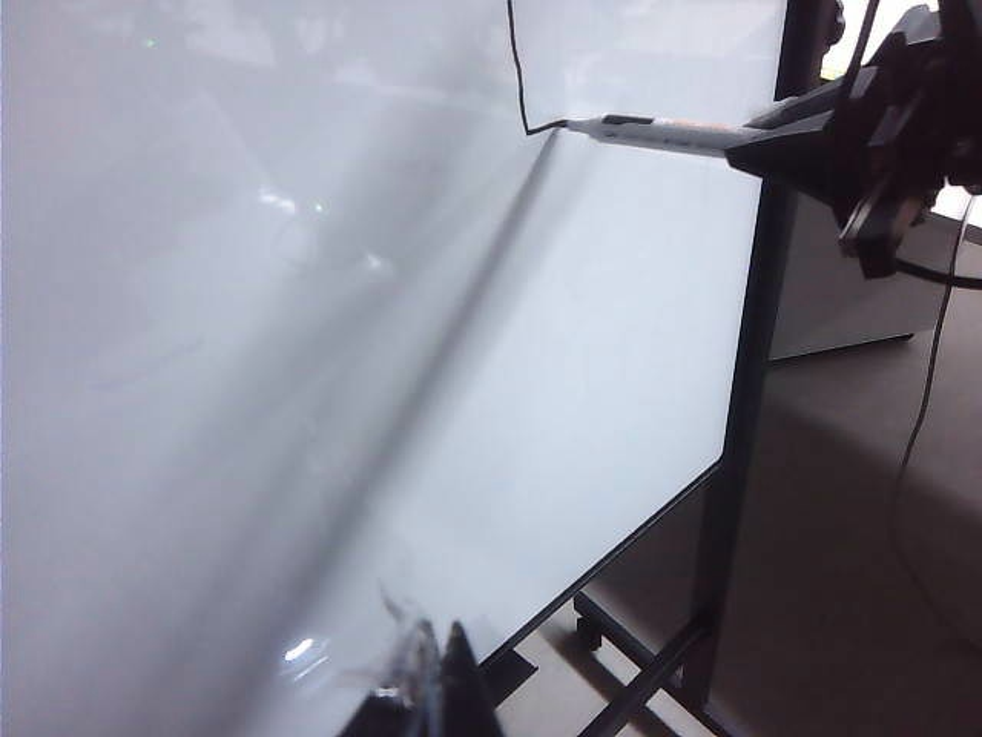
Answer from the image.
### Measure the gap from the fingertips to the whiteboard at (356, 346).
Approx. 27.6 cm

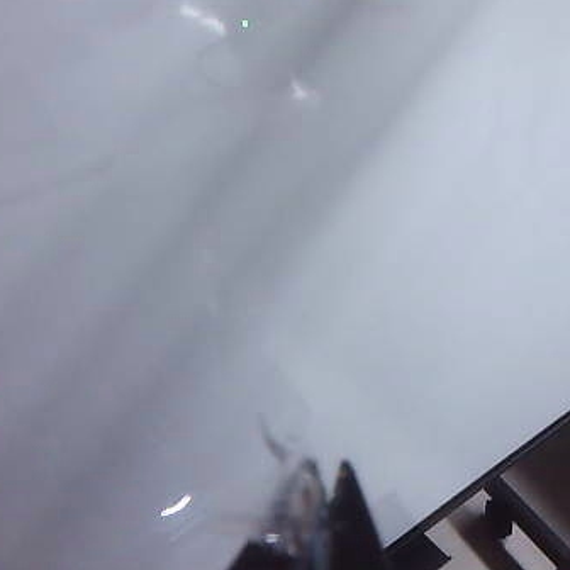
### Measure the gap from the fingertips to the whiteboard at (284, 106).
Approx. 25.6 cm

